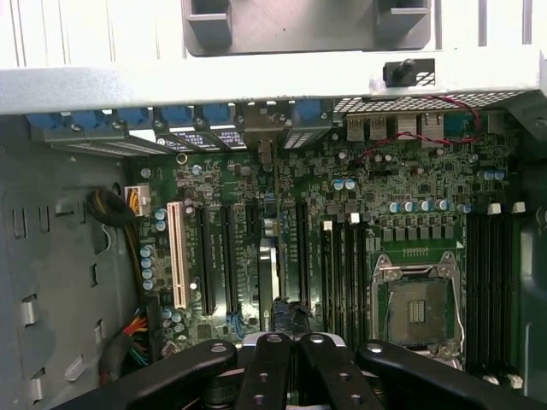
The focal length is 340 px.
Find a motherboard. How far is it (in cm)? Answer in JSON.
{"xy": [369, 239], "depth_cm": 28.1}
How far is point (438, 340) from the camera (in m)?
0.29
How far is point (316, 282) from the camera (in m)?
0.28
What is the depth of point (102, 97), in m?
0.12
